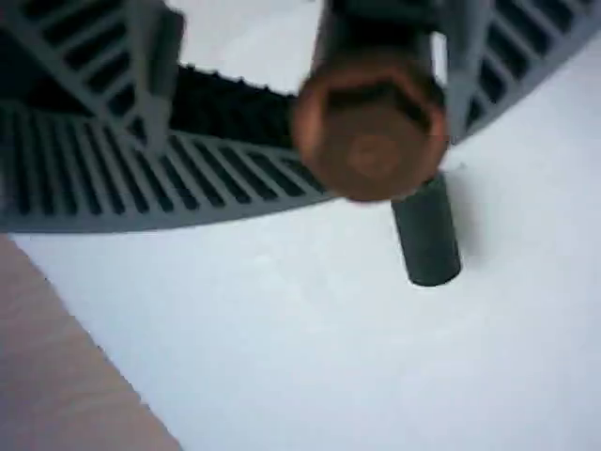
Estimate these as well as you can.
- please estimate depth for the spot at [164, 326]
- 240mm
